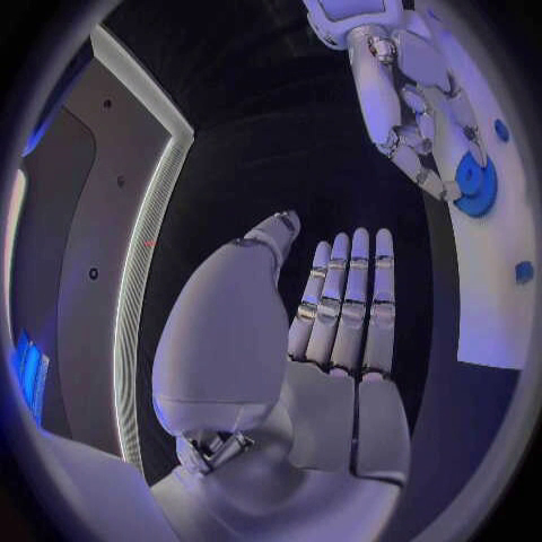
**Question:** I'd like the distance from the camera to the spot at pixel (151, 209). Report lengths in millimetres.
**Answer:** About 880 millimeters

**Question:** Judging by depth only, is the spot at pixel (159, 180) nearer to the viewer than the spot at pixel (169, 273)?
**Answer:** No

**Question:** Estimate the distance that separates the spot at pixel (169, 273) and the spot at pixel (137, 237). Report lengths in millimetres.
**Answer:** About 443 millimeters

**Question:** How far does the spot at pixel (145, 272) lie from the point of view of this shot? Report lengths in millimetres.
**Answer:** About 820 millimeters

**Question:** What's the camera depth reading for the spot at pixel (137, 237)? Report lengths in millimetres.
**Answer:** About 819 millimeters

**Question:** How far does the camera sit from the spot at pixel (150, 189)? Report lengths in millimetres.
**Answer:** About 907 millimeters

**Question:** How far is the spot at pixel (145, 272) from the spot at pixel (150, 189)? Report lengths in millimetres.
**Answer:** About 534 millimeters

**Question:** Report the depth value at the spot at pixel (146, 217). Report lengths in millimetres.
**Answer:** About 854 millimeters

